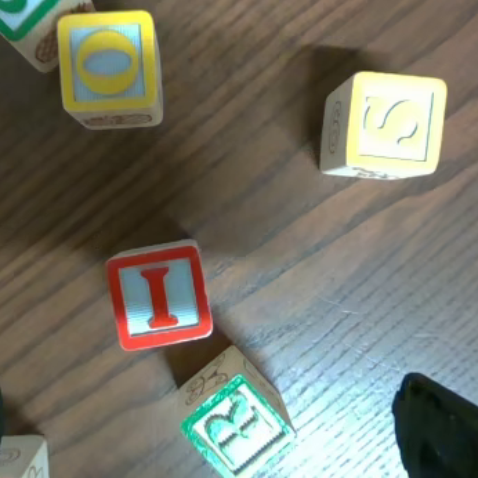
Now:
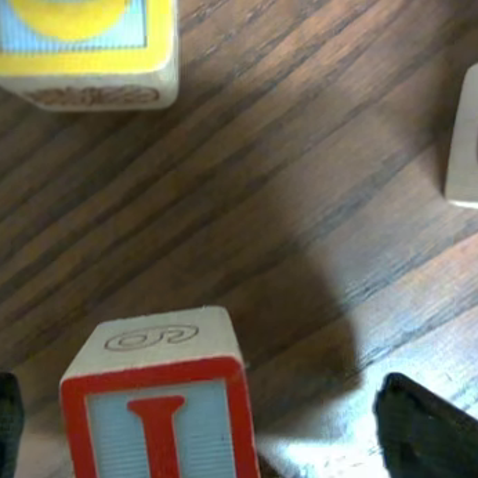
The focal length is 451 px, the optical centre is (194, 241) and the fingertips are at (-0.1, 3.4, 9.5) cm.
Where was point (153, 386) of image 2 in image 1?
[153, 262]
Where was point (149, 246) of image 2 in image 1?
[149, 206]
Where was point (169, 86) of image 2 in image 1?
[157, 114]
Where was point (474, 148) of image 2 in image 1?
[327, 140]
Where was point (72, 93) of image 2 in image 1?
[107, 119]
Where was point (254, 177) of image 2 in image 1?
[208, 164]
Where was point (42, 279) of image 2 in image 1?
[87, 227]
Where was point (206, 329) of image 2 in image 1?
[182, 243]
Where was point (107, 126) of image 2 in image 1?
[123, 138]
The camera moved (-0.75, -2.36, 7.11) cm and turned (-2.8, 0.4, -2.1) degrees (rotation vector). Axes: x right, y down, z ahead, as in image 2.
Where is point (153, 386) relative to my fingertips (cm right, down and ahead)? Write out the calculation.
Same point in image 1: (153, 262)
Lens distortion: small
Corrected for the turn = (153, 262) rotated by (2.8, -0.4, 2.1) degrees = (150, 238)
Shift in y = 238 - 386 = -148 px
Pixels from centre = 238 - 241 = -3 px
Depth = (focal length * move down - pixels from centre * move ahead) / shift = (451 * (-2.36) - (-3) * 7.11) / (-148) = (-1064.36 - (-21.33)) / (-148) = -1043.03 / (-148) = 7.0 cm
Right of the camera = (x - centre x) * depth / focal length = (153 - 194) * 7.0 / 451 = -0.6 cm
Down from the camera = (y - centre y) * depth / focal length = (386 - 241) * 7.0 / 451 = 2.3 cm
From the fingertips = (right, down, depth) - fingertips = (-0.6, 2.3, 7.0) - (-0.1, 3.4, 9.5) = (-0.5, -1.1, -2.5) cm
Would the fingertips close on that exact spot? no
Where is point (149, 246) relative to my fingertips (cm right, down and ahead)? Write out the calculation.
Same point in image 1: (149, 206)
Lens distortion: small
Corrected for the turn = (149, 206) rotated by (2.8, -0.4, 2.1) degrees = (147, 182)
Shift in y = 182 - 246 = -64 px
Pixels from centre = 182 - 241 = -59 px
Depth = (focal length * move down - pixels from centre * move ahead) / shift = (451 * (-2.36) - (-59) * 7.11) / (-64) = (-1064.36 - (-419.49)) / (-64) = -644.87 / (-64) = 10.1 cm
Right of the camera = (x - centre x) * depth / focal length = (149 - 194) * 10.1 / 451 = -1.0 cm
Down from the camera = (y - centre y) * depth / focal length = (246 - 241) * 10.1 / 451 = 0.1 cm
From the fingertips = (right, down, depth) - fingertips = (-1.0, 0.1, 10.1) - (-0.1, 3.4, 9.5) = (-0.9, -3.3, 0.6) cm
Would the fingertips close on that exact spot? no
